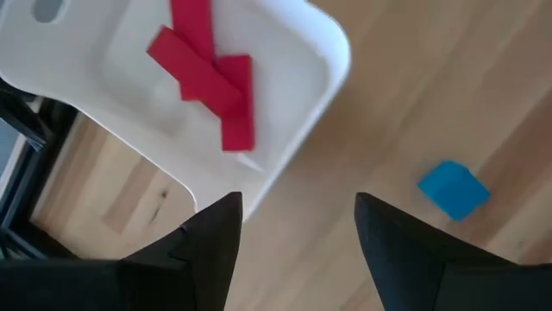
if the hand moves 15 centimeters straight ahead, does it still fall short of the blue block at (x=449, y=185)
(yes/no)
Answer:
no
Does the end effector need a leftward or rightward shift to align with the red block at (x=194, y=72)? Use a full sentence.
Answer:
To center on the red block at (x=194, y=72), the arm must translate left.
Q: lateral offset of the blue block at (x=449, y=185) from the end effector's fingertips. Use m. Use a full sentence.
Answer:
The left-right offset of the blue block at (x=449, y=185) with respect to the end effector is 0.111 meters to the right.
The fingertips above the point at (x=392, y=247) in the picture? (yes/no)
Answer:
Yes.
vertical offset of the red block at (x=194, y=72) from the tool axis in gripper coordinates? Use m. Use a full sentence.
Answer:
The TCP, moving up or down in the gripper's own frame to center on the red block at (x=194, y=72), needs to go 0.044 meters up.
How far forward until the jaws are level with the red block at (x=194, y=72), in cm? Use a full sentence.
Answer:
Along where the gripper points, the separation between its tips and the red block at (x=194, y=72) is 12.1 centimeters.
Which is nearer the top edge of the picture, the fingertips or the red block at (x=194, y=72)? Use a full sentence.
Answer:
The red block at (x=194, y=72) is closer to the top edge than the fingertips.
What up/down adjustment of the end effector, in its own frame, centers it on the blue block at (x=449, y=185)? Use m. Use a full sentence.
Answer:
In the gripper frame, the vertical correction needed to align with the blue block at (x=449, y=185) is 0.029 meters down.
